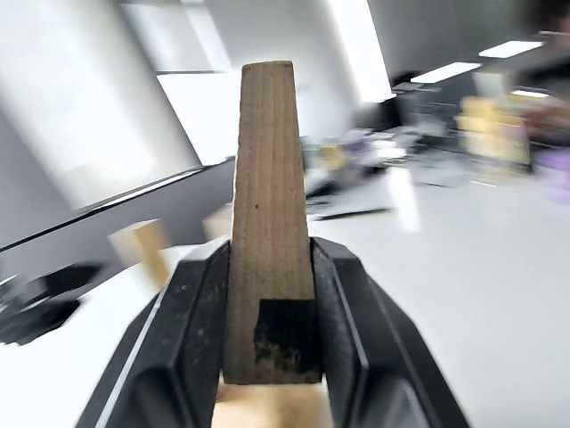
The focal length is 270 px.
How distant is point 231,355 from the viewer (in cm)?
8.0

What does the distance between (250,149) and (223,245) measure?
4.7cm

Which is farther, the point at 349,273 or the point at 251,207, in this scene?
the point at 251,207

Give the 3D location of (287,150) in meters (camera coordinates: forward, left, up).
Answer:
(0.114, -0.002, 0.033)

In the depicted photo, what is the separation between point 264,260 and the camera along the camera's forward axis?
0.304ft

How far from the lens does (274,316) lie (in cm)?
8.2

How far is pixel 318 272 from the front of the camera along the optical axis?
83 mm

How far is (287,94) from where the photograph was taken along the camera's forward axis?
0.415 feet

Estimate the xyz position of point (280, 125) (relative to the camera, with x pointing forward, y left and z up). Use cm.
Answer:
(11.9, 0.1, 4.6)

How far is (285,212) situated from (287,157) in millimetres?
27

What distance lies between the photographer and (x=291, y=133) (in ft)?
0.39

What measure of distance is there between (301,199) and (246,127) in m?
0.04

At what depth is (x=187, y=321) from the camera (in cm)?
6.0

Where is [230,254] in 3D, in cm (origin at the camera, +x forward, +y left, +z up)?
(9.3, 1.8, -0.9)

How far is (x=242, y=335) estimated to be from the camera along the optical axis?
0.268 feet

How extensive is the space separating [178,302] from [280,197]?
0.180ft

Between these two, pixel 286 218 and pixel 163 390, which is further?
pixel 286 218

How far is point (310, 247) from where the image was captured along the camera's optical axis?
9.4cm

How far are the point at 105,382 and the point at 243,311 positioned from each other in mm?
39

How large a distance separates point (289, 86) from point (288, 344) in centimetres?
11.3
